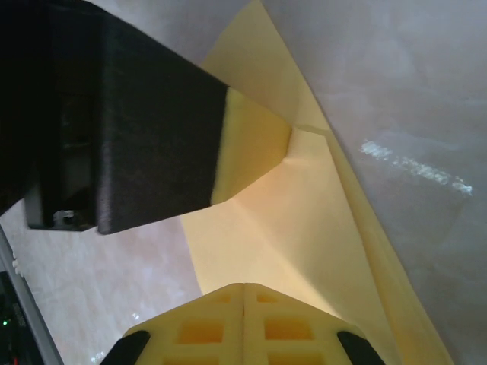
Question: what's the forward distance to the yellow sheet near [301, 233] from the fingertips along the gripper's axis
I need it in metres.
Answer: 0.027 metres

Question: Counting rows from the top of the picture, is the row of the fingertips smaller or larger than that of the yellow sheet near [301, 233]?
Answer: larger

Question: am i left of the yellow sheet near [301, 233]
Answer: yep

